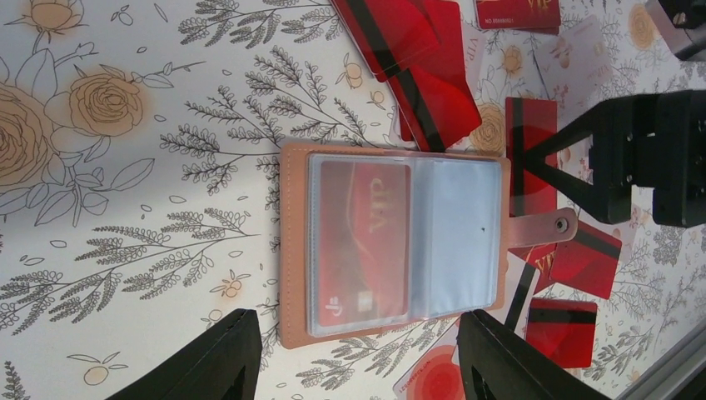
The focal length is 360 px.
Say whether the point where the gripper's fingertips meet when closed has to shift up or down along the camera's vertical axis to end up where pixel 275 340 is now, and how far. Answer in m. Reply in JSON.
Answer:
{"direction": "down", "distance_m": 0.039}

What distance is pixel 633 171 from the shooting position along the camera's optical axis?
187 mm

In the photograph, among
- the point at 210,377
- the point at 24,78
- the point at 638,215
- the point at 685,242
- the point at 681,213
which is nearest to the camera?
the point at 210,377

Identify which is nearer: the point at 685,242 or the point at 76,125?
the point at 76,125

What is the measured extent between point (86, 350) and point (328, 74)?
0.171 metres

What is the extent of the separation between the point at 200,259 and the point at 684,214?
0.766 feet

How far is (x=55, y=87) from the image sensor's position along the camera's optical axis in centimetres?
14.4

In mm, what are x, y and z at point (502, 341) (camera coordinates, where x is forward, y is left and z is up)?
(71, -29, -28)

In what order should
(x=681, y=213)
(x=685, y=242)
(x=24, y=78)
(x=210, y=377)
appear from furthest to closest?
(x=685, y=242) > (x=681, y=213) > (x=24, y=78) > (x=210, y=377)

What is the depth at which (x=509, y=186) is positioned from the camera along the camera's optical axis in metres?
0.256

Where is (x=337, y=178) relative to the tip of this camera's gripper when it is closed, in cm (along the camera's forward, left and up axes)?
(9.0, 1.1, 4.5)

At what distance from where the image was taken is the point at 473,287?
0.755ft

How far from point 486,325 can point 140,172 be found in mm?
152

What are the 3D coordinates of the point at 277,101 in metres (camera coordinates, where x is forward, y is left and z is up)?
(0.183, 0.039, 0.050)

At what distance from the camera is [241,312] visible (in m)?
0.087

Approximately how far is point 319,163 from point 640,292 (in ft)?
1.127

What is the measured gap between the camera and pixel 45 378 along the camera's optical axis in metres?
0.146

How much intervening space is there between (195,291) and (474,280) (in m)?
0.164

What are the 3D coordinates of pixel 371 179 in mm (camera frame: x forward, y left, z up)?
(194, -9, 10)

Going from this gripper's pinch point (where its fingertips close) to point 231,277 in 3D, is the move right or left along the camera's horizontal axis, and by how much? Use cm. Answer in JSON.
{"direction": "left", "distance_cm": 6.2}

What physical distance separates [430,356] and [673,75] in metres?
0.364

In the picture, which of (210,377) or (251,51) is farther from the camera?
(251,51)

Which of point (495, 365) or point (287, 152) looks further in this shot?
point (287, 152)

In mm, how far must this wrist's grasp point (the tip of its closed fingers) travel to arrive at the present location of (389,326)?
116

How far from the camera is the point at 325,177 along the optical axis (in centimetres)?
18.3

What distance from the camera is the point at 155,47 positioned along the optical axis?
0.159 metres

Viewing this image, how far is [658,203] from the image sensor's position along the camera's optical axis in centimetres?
18.0
